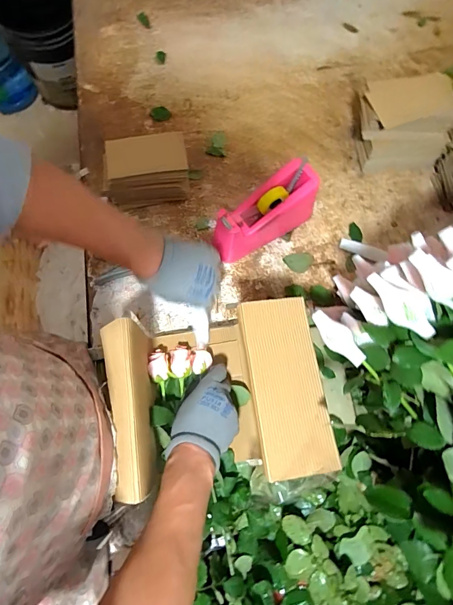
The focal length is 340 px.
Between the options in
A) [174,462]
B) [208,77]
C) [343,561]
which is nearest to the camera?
[174,462]

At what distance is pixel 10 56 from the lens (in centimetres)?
132.6

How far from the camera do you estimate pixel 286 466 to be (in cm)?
39.3

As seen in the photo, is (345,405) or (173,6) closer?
(345,405)

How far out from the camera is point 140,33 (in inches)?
29.67

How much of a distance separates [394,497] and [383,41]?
36.16 inches

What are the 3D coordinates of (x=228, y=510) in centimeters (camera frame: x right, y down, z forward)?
(0.4, 29.8, 50.1)

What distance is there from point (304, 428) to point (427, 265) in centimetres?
22.7

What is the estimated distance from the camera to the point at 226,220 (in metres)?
0.555

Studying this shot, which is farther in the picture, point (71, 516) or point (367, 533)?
point (367, 533)

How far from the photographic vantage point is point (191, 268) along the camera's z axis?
0.453 m

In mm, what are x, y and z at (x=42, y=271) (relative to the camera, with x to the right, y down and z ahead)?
(-709, -122, 1329)

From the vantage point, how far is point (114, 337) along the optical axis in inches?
17.74

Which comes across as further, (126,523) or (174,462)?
(126,523)

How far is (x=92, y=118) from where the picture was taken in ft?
2.272

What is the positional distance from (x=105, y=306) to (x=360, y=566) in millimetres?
563

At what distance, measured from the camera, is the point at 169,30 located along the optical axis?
755 mm

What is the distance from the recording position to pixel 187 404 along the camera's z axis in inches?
18.40

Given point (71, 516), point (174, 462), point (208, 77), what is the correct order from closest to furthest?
point (71, 516) < point (174, 462) < point (208, 77)

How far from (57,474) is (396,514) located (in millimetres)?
346

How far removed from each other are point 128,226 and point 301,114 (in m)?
0.503

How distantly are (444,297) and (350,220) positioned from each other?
0.349m

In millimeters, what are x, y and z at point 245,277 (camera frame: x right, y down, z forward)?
(36, -46, 629)
